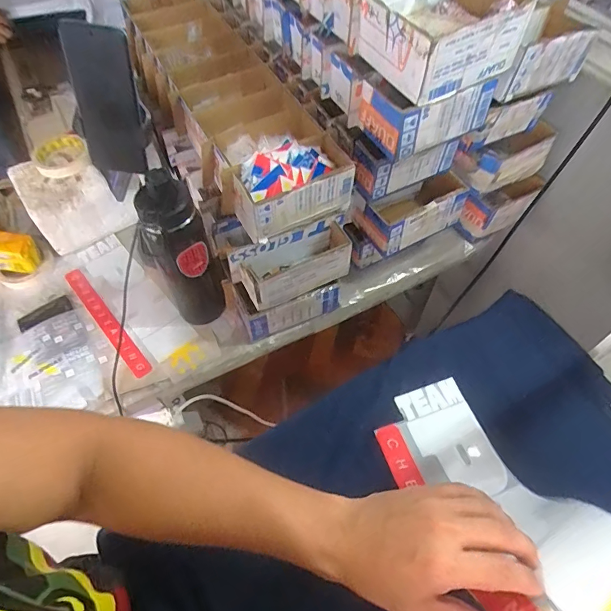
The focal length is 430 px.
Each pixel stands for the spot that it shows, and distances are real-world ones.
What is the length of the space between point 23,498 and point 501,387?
0.481m

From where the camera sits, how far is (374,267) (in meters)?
0.789

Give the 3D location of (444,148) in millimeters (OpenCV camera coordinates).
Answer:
(203, -229, 634)

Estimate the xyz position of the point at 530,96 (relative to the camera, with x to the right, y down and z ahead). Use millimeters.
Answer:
(342, -317, 659)

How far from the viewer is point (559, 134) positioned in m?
0.736

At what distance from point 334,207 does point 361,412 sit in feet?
0.967

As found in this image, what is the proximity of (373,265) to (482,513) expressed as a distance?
1.704ft

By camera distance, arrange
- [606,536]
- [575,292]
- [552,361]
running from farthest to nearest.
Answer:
[575,292] > [552,361] > [606,536]

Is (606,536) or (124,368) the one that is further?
(124,368)

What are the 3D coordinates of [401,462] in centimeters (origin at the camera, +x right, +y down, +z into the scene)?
(10.5, 17.1, 47.5)

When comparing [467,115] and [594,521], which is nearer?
[594,521]

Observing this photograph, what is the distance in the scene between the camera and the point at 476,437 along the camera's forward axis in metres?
0.483

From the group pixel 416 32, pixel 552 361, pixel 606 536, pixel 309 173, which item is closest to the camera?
pixel 606 536

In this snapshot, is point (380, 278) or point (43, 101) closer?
point (380, 278)

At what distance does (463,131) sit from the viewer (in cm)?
59.5

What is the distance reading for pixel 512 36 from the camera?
509 millimetres

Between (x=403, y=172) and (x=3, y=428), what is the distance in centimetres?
55.9

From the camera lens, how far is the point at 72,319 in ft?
2.397

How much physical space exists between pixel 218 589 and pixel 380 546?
18.0cm

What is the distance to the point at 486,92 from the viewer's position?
1.825 feet

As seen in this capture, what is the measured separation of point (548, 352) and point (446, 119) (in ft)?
1.063

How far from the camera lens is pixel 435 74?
490 mm

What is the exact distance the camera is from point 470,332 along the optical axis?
1.780ft
